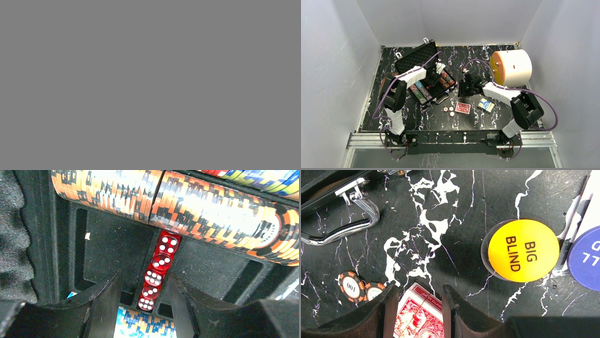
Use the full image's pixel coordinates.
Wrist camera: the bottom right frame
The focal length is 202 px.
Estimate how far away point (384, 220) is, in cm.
19.7
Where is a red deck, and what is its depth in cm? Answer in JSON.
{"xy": [422, 330], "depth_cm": 20.2}
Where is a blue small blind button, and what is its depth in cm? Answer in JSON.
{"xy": [598, 256], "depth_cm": 13.1}
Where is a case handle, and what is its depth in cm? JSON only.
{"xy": [343, 228], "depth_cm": 20.7}
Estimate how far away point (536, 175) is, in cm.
13.7
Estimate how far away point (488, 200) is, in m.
0.155
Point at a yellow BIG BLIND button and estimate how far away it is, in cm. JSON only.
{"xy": [524, 250], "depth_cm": 14.8}
